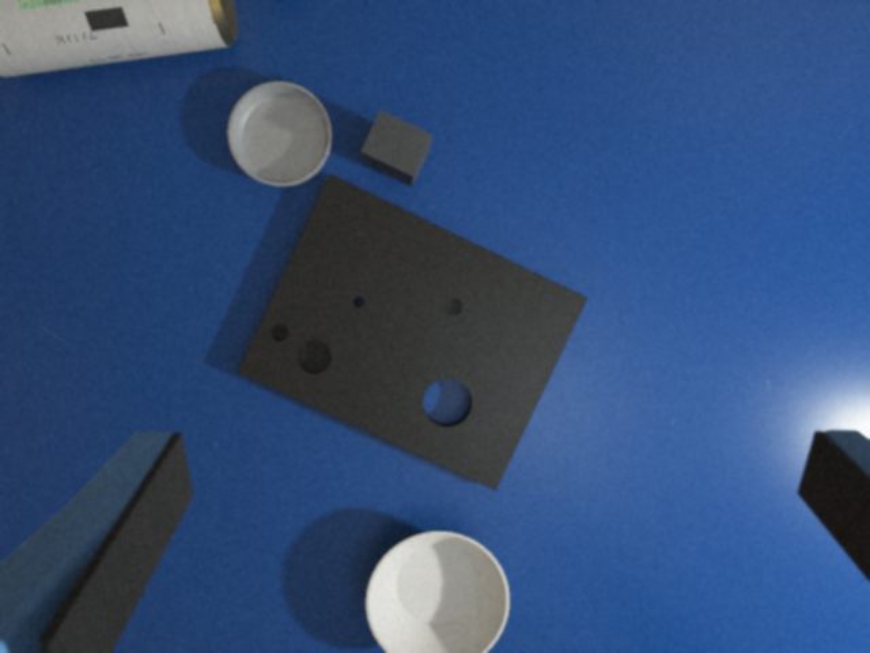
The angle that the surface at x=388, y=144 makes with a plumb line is 90 degrees.
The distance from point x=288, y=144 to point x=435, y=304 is 129 mm.
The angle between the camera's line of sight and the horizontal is 86 degrees.
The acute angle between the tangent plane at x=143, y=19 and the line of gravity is 49 degrees.
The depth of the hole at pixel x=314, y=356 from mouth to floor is 9 mm.
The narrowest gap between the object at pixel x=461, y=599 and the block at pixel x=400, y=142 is 202 mm.
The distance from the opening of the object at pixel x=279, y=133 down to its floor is 12 mm.
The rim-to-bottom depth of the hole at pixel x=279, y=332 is 7 mm.
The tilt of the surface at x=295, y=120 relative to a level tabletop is 0 degrees.
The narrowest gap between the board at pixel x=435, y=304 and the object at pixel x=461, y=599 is 32 mm.
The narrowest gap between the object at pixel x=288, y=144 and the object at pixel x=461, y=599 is 214 mm.
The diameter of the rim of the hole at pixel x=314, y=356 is 20 mm.
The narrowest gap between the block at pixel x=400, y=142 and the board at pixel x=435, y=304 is 15 mm.
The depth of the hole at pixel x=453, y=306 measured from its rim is 4 mm.
